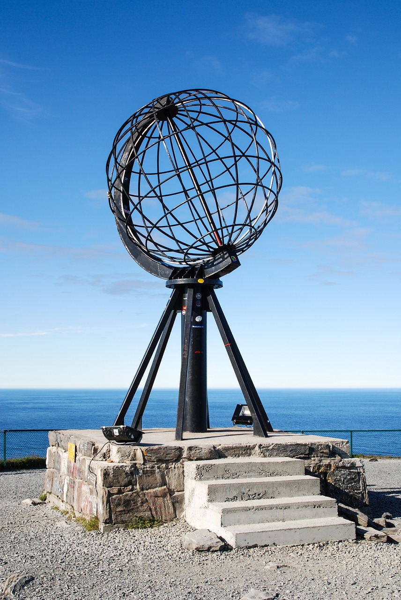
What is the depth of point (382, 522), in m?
7.359
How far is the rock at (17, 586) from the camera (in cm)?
509.8
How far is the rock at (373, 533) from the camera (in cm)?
650.4
